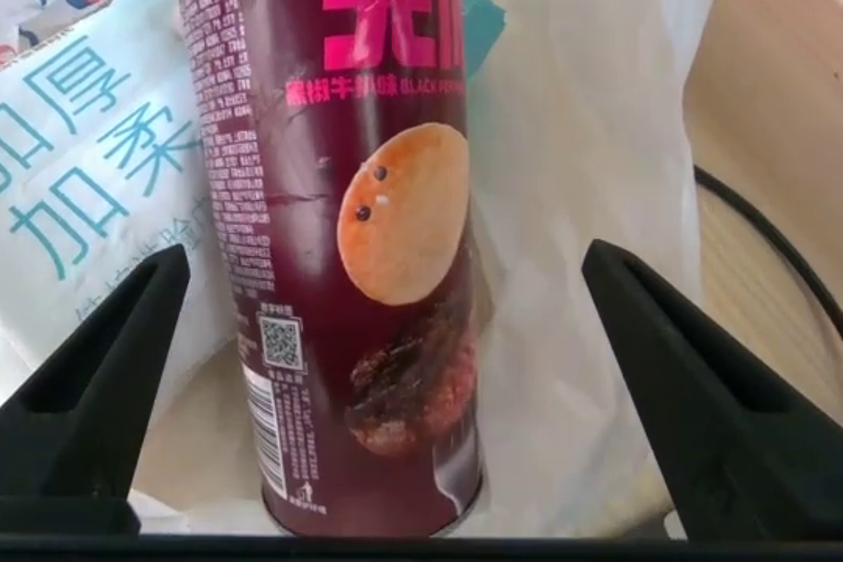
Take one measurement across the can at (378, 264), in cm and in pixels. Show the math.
True size ≈ 5.6 cm
Endpoints: (228, 271), (470, 261)
Size in pixels = √((470 - 228)² + (271 - 261)²) = 242 px
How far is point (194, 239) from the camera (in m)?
0.14
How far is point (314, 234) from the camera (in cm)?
10.4
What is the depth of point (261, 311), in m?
0.11
